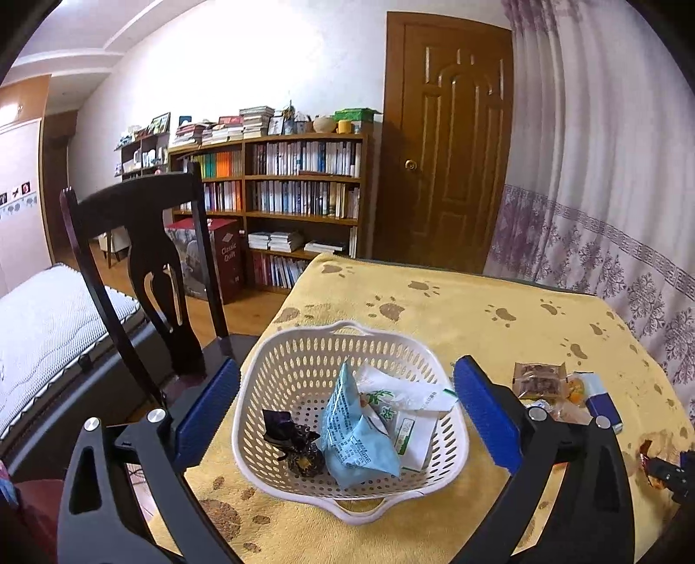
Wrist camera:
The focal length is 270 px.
| line length the yellow paw-print cloth at 478,312 to the white basket at 278,368 (centimetres) | 35.5 |
| the brown packet at 538,379 distance from lens (centimetres) | 26.1 |
| distance between the light blue snack bag at 354,438 and the brown packet at 538,379 (centimetres) | 26.4 |
